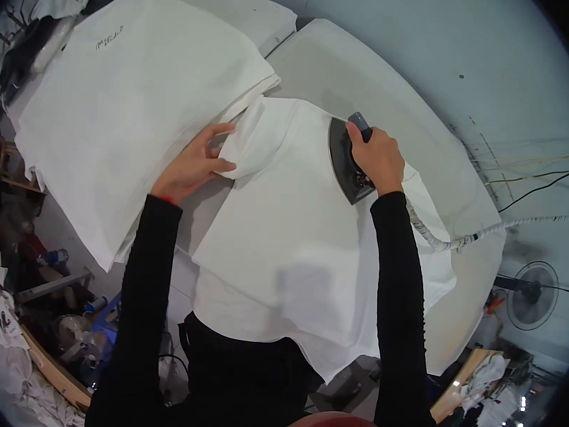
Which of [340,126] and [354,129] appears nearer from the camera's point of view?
[354,129]

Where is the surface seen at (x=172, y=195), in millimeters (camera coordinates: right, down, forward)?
(-187, -31, 332)

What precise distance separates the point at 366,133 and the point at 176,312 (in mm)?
1453

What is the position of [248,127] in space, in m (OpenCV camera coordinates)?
(-0.071, -0.171, 0.408)

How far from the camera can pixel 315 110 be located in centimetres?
46.6

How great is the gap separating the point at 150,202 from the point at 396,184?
1.375 ft

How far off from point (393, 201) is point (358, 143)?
0.13 m

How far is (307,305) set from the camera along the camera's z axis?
1.545ft

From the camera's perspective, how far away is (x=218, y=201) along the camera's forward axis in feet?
1.41

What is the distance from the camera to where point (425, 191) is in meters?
0.54

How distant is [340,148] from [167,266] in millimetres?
423

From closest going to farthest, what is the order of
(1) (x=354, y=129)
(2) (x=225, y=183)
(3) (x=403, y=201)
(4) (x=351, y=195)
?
(3) (x=403, y=201) → (1) (x=354, y=129) → (2) (x=225, y=183) → (4) (x=351, y=195)

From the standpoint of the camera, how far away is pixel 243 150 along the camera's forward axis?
1.313 feet

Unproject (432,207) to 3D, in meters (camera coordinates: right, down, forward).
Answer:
(0.440, -0.017, 0.538)

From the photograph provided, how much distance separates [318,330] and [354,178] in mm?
372

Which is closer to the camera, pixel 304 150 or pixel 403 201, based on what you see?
pixel 403 201

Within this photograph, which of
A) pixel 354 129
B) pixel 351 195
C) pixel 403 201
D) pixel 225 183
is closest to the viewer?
pixel 403 201

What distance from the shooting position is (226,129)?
0.40m

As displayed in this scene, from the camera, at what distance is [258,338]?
471 mm

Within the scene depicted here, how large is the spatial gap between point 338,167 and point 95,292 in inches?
66.77

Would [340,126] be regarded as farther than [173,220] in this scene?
Yes

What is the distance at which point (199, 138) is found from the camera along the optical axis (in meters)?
0.36

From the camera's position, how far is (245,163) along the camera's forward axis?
403mm
